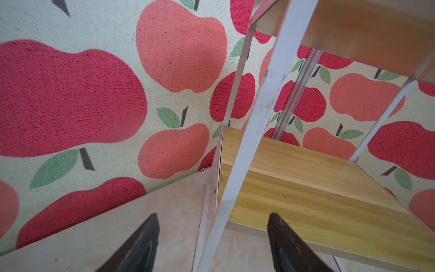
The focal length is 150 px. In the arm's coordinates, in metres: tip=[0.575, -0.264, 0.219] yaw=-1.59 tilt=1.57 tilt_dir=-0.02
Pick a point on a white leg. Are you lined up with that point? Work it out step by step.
White leg: at (247, 153)
Going straight down, the gripper lands at: (201, 260)
Gap right in the picture ≈ 0.018 m
Gap up in the picture ≈ 0.026 m
Picture right, in the arm's axes = (cos(yaw), sin(yaw)) = (cos(-1.59), sin(-1.59)) = (-0.019, -1.000)
Picture up, in the arm's axes = (-sin(yaw), cos(yaw)) = (1.000, -0.019)
Move = gap right × picture right + gap up × picture up = 0.018 × (-0.019, -1.000) + 0.026 × (1.000, -0.019) = (0.026, -0.018) m
New position = tip + move = (0.575, -0.264) + (0.026, -0.018) = (0.601, -0.282) m
Distance to move = √(0.026² + (-0.018)²) = 0.032 m
Lined up (within 0.02 m)? 0.032 ≥ 0.02, so no
